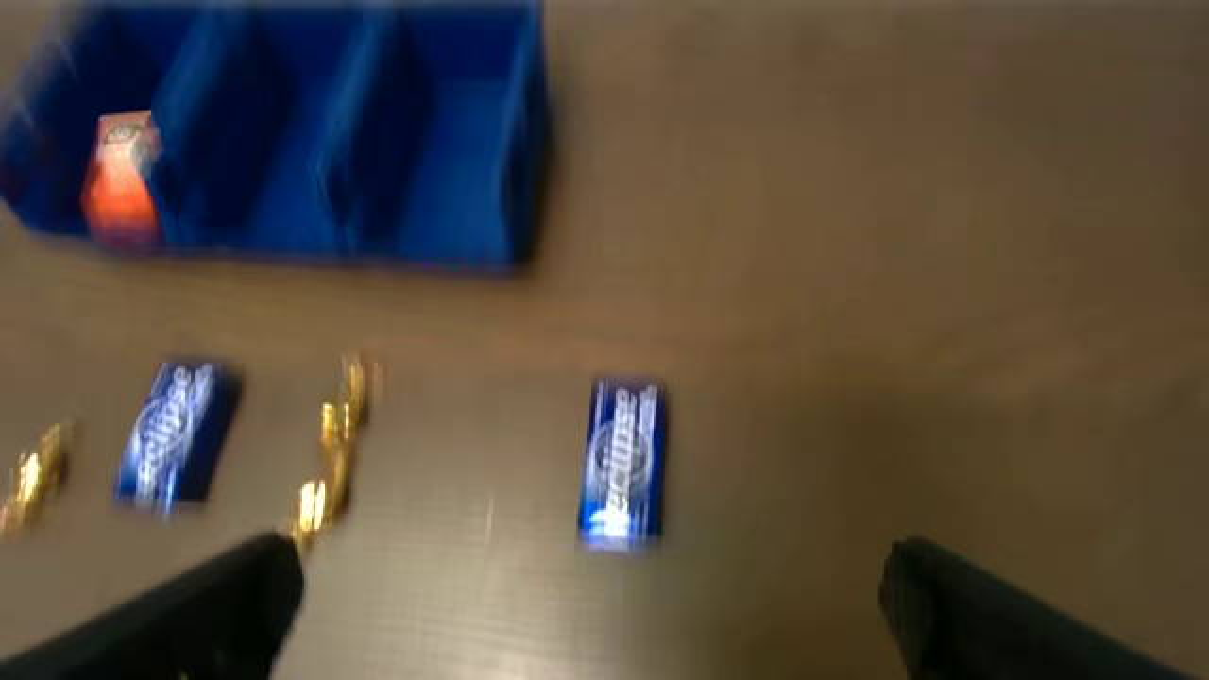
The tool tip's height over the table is 220 millimetres.
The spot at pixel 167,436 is 24 millimetres above the table.
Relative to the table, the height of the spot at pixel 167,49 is 33 millimetres.
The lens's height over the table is 323 millimetres.
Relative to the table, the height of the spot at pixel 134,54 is 44 millimetres.
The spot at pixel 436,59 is 30 millimetres above the table.
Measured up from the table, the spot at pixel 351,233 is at 43 millimetres.
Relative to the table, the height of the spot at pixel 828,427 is 0 millimetres.
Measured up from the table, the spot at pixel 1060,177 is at 0 millimetres.
